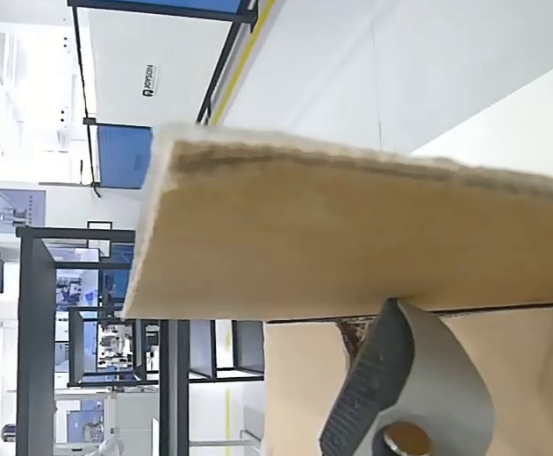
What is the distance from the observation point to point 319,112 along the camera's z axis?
208.5 centimetres

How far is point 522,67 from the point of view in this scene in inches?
44.93

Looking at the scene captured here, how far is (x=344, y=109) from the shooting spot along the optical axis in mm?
1883

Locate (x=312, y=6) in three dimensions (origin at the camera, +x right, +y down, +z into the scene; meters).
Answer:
(0.157, -1.018, 2.193)

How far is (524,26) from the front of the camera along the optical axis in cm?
113.0

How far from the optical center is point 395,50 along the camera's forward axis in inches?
63.04

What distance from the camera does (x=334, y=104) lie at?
1947mm

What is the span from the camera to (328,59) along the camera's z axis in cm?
202.4

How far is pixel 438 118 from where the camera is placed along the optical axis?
138.1 cm

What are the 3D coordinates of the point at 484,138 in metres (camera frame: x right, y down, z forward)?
(0.157, -0.065, 0.377)

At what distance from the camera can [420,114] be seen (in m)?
1.467

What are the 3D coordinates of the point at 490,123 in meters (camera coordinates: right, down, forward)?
(0.159, -0.076, 0.373)
